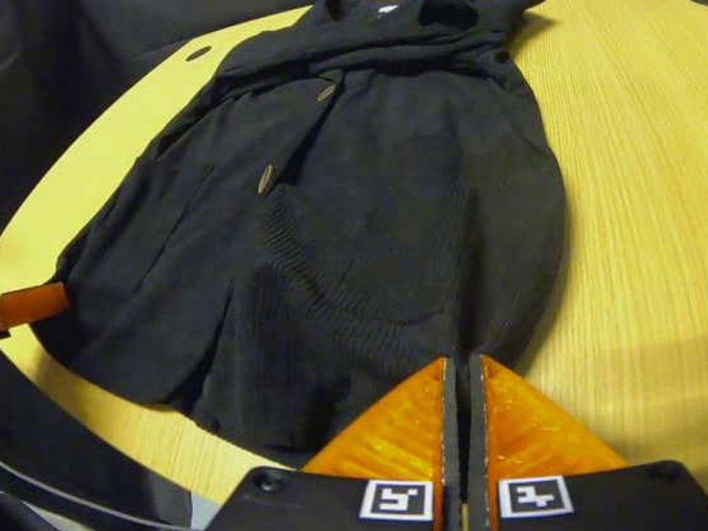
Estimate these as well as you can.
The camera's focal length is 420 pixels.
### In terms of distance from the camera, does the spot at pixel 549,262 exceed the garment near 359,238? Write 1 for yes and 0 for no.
0

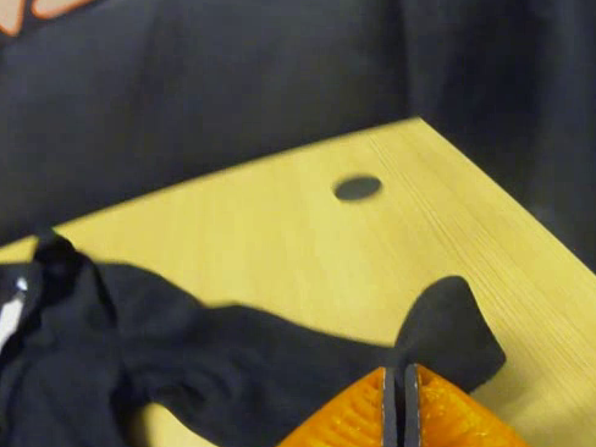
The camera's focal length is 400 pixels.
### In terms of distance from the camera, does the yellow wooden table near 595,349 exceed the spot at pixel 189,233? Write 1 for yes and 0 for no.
0

